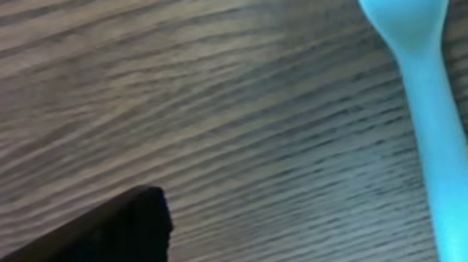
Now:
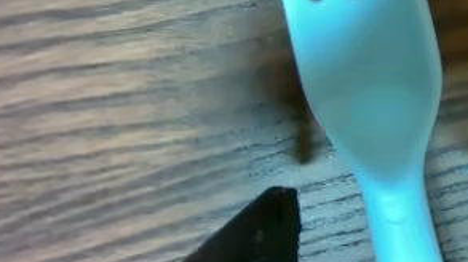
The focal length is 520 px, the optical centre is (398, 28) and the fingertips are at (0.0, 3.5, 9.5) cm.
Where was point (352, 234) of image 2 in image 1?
[397, 110]
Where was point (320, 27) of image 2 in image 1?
out of view
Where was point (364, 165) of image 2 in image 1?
[399, 42]
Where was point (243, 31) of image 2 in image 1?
out of view
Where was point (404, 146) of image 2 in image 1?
[427, 28]
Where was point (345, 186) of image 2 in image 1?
[388, 72]
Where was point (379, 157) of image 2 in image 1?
[409, 36]
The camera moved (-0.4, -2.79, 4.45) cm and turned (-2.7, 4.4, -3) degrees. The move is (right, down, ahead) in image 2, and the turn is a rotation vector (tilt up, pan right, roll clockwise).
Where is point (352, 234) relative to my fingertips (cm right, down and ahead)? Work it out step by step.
Match in image 1: (397, 110)
Lens distortion: small
Corrected for the turn = (397, 110) rotated by (2.7, -4.4, 3) degrees = (353, 84)
Shift in y = 84 − 234 = -150 px
Pixels from centre = 84 − 28 = 56 px
Depth = (focal length × move down − pixels from centre × move ahead) / shift = (520 × (-2.79) − 56 × 4.45) / (-150) = (-1450.8 − 249.2) / (-150) = -1700 / (-150) = 11.3 cm
Right of the camera = (x − centre x) × depth / focal length = (352 − 398) × 11.3 / 520 = -1.0 cm
Down from the camera = (y − centre y) × depth / focal length = (234 − 28) × 11.3 / 520 = 4.5 cm
From the fingertips = (right, down, depth) − fingertips = (-1.0, 4.5, 11.3) − (0.0, 3.5, 9.5) = (-1.0, 1.0, 1.8) cm
Between the fingers? maybe
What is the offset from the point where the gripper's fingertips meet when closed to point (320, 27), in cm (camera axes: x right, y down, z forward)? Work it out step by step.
Match in image 1: out of view, so can't triangulate
Estimated depth ≈ 8.9 cm
Right of the camera = (x − centre x) × depth / focal length = (320 − 398) × 8.9 / 520 = -1.3 cm
Down from the camera = (y − centre y) × depth / focal length = (27 − 28) × 8.9 / 520 = 0.0 cm
From the fingertips = (right, down, depth) − fingertips = (-1.3, 0.0, 8.9) − (0.0, 3.5, 9.5) = (-1.3, -3.5, -0.6) cm
Between the fingers? no
